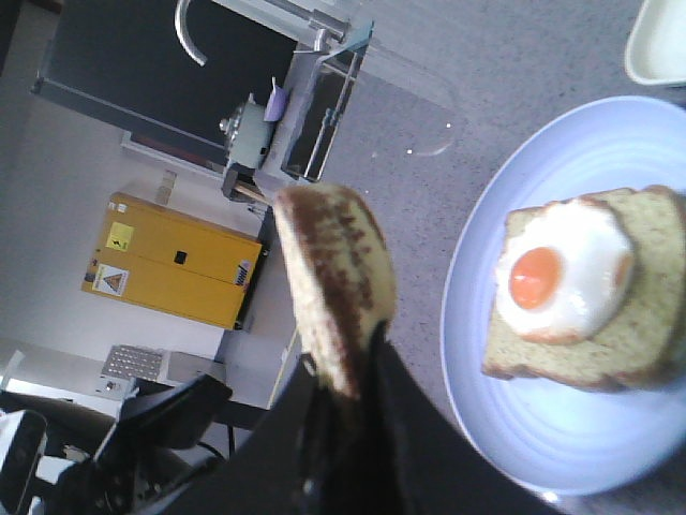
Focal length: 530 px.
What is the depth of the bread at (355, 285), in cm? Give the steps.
Physical size ≈ 2.2 cm
Edge pixels: (292, 299), (393, 278)
Apparent size = sqrt((393 - 292)^2 + (299 - 278)^2) = 103 px
Depth = focal length * physical size / apparent size = 530 * 2.2 / 103 = 11.3 cm
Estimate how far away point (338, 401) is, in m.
0.094
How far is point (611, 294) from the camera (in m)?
0.256
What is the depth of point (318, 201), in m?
0.114
